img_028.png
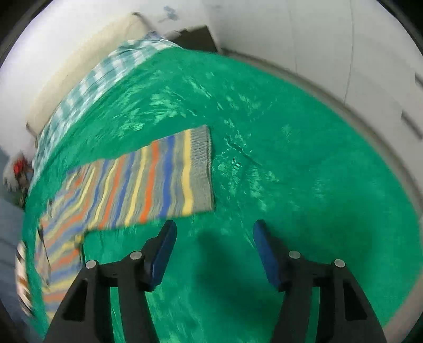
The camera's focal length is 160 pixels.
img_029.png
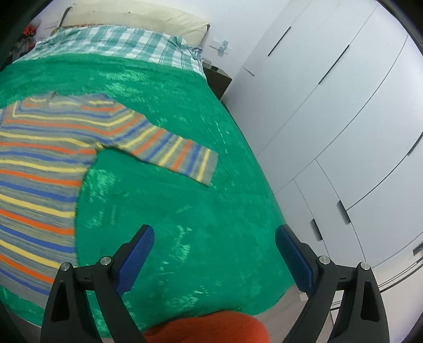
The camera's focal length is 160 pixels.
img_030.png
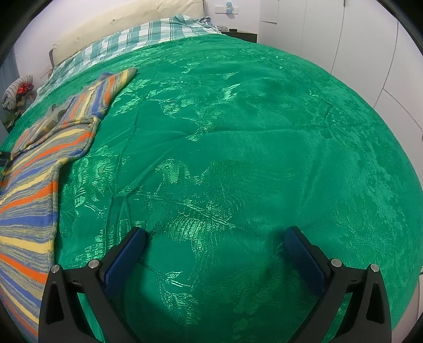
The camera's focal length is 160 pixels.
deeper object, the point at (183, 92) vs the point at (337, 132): The point at (183, 92).
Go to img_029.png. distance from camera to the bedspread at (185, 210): 287 millimeters.
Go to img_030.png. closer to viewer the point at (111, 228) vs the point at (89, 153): The point at (111, 228).
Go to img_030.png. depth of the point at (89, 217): 102 millimeters.
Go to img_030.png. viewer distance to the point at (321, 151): 126 millimeters.
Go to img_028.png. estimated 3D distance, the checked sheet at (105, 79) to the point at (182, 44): 713 millimeters.
